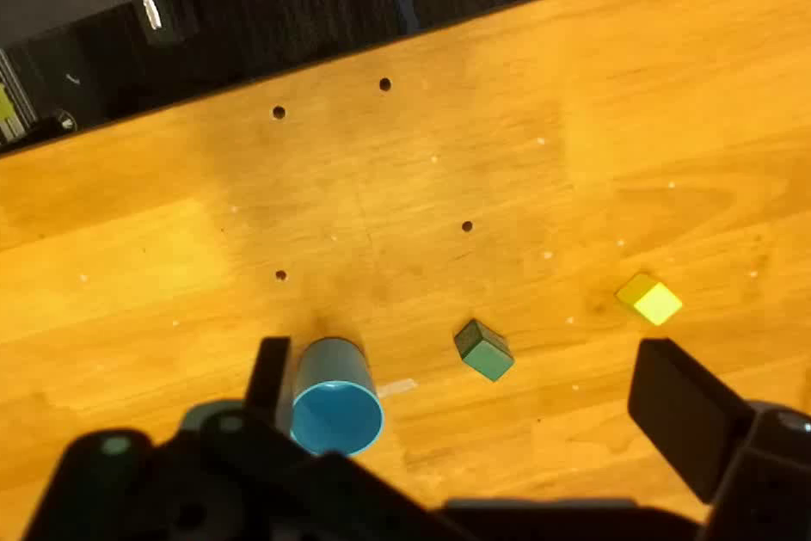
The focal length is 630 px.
Input: If a divider is placed between the blue cup and the dark green cube @ (485, 351), on which side of it in the image does the blue cup end up, right or left?
Output: left
Input: If the blue cup and the dark green cube @ (485, 351) got mixed up and traded places, where would the blue cup sit relative to the dark green cube @ (485, 351) afterward, left or right?
Output: right
